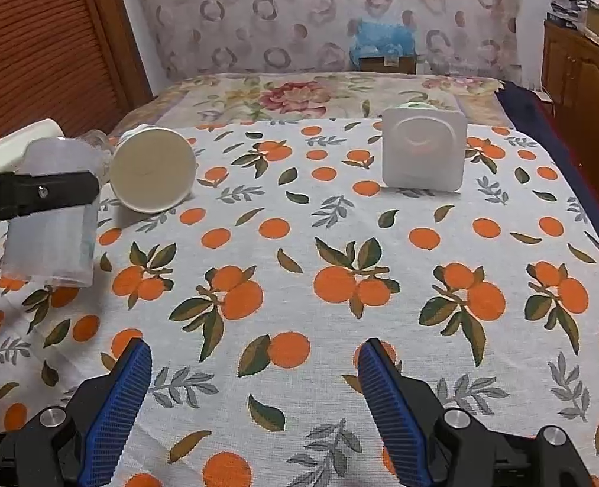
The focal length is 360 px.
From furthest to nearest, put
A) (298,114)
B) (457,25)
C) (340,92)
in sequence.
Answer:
(457,25) > (340,92) > (298,114)

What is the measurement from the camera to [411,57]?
1.70 metres

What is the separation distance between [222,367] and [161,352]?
0.126 feet

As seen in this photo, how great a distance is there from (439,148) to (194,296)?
0.653ft

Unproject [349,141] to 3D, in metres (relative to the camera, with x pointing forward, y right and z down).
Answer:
(0.338, 0.049, -0.097)

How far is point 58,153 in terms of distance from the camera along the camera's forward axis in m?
0.17

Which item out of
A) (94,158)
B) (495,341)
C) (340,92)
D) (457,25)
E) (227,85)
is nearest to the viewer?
(495,341)

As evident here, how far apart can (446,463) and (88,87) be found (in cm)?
142.6

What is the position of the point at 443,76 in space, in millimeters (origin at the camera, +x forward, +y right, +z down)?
(1275, 593, -663)

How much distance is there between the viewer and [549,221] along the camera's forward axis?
0.747ft

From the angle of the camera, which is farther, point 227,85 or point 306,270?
point 227,85

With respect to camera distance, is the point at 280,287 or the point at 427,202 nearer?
the point at 280,287

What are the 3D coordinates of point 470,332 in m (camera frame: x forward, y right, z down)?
(0.173, 0.092, 0.046)

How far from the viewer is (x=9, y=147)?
1.063 feet

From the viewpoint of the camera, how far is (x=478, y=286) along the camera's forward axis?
0.20 metres

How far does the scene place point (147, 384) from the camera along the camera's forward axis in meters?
0.11

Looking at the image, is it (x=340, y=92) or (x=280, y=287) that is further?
(x=340, y=92)

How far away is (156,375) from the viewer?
173 millimetres

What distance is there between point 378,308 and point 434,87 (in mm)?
1238

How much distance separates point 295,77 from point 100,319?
137.2 cm

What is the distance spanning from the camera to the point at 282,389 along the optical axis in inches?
6.42

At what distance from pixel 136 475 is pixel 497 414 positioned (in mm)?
170

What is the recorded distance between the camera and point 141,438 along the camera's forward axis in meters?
0.14
